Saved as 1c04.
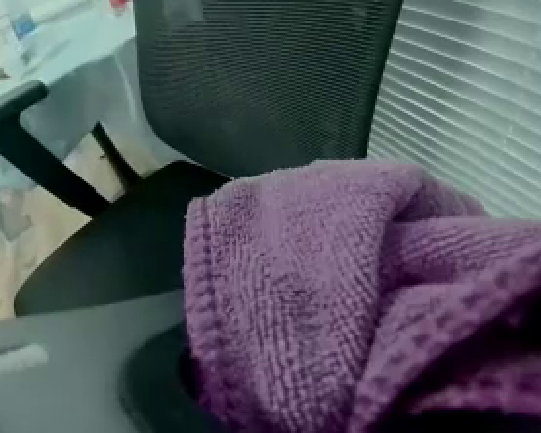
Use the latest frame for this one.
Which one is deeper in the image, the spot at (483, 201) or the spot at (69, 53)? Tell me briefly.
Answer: I'd go with the spot at (69, 53).
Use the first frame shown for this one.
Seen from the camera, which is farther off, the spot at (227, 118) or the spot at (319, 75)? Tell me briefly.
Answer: The spot at (227, 118), I'd say.
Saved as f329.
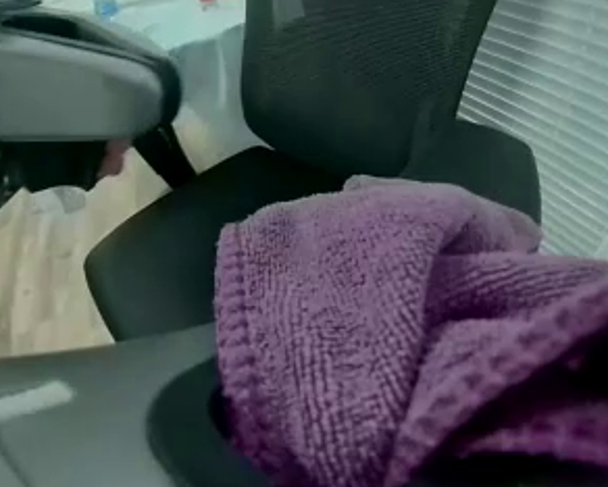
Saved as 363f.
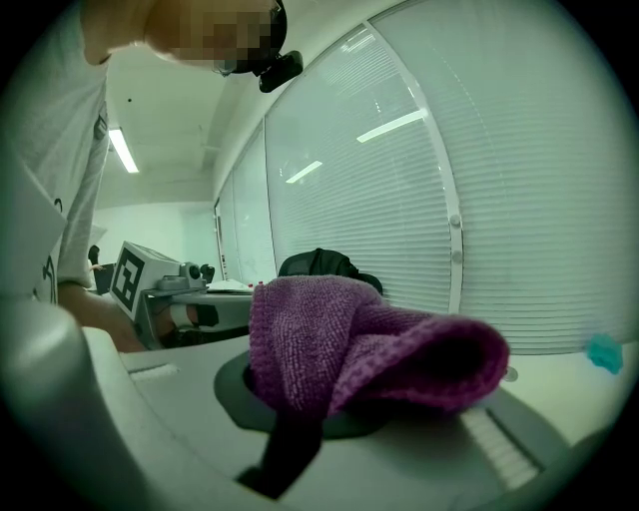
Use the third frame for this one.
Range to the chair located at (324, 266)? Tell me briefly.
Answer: Roughly 57.4 cm.
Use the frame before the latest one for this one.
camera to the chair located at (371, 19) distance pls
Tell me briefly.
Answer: It's 36.1 cm away.
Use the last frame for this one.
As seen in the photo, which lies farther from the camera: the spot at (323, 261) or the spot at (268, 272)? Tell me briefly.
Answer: Farther: the spot at (268, 272)
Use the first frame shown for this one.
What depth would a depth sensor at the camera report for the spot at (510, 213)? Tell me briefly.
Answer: The camera is 33.1 cm from the spot at (510, 213).
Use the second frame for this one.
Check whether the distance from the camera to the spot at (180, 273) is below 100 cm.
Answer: Yes.
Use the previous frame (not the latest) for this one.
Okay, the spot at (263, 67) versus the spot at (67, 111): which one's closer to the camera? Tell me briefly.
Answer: That's the spot at (67, 111).
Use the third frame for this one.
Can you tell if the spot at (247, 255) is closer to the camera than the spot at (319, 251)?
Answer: No.
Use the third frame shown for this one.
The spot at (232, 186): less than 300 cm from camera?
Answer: Yes.
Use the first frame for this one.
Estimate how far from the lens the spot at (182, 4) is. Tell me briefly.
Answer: Estimated at 33.9 cm.
